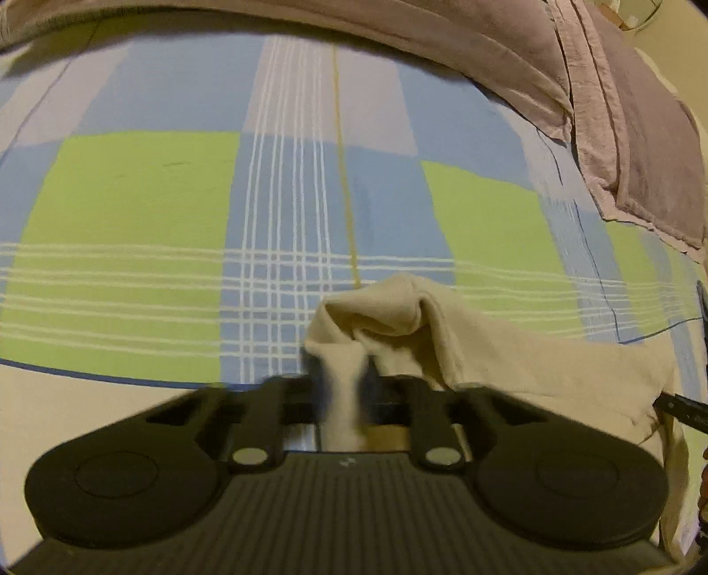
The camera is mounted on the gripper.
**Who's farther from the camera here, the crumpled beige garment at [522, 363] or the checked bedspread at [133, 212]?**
crumpled beige garment

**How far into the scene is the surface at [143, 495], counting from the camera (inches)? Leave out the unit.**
1.6

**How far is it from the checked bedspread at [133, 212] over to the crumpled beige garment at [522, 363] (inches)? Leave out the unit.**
9.1

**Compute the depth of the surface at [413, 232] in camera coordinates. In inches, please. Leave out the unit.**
7.7

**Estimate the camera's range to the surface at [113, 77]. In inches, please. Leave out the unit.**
6.7

